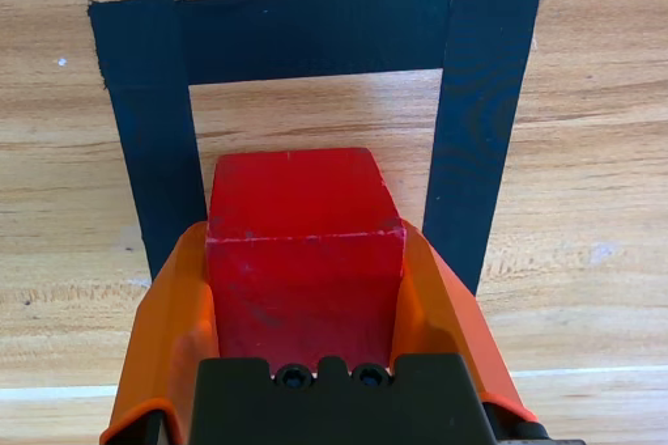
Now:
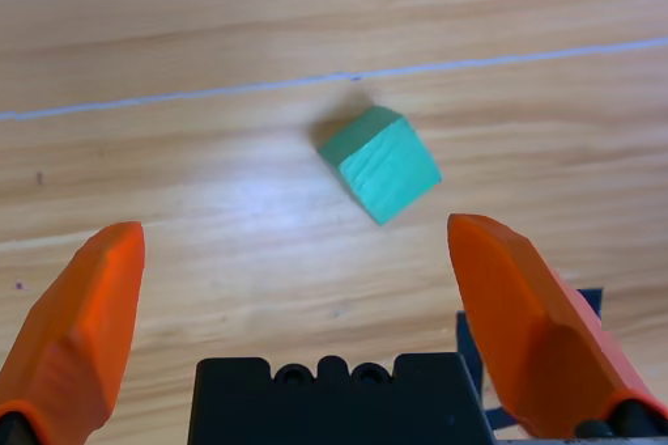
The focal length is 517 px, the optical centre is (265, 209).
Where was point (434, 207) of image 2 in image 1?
out of view
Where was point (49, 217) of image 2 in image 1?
out of view
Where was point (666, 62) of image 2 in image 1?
out of view
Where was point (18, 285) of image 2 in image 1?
out of view
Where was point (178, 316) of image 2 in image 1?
out of view
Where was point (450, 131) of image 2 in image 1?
out of view
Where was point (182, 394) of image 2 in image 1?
out of view
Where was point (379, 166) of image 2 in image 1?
out of view
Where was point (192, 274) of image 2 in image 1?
out of view
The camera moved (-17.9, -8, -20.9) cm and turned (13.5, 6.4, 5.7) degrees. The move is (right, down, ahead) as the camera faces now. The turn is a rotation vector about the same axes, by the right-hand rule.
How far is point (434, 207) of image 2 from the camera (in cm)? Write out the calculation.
Match in image 1: out of view, so can't triangulate
Depth ≈ 30.2 cm
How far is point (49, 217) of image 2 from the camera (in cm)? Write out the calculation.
Match in image 1: out of view, so can't triangulate
Depth ≈ 27.3 cm
